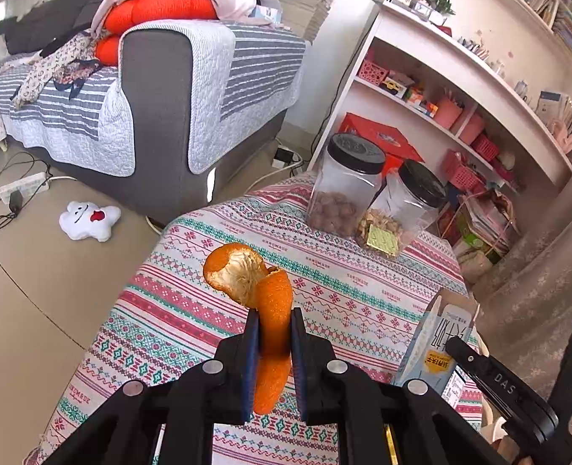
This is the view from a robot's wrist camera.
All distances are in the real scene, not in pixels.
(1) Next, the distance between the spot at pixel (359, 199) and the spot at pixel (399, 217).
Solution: about 3.0 inches
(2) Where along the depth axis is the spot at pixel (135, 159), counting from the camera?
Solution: about 20.9 inches
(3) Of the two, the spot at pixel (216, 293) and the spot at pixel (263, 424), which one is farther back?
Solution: the spot at pixel (216, 293)
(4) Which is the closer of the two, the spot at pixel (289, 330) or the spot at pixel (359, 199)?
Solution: the spot at pixel (289, 330)
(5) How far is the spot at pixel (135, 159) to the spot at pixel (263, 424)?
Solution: about 23.5 inches
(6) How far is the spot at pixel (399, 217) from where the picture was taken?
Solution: about 16.5 inches
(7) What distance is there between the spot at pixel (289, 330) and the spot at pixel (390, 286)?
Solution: about 15.3 inches
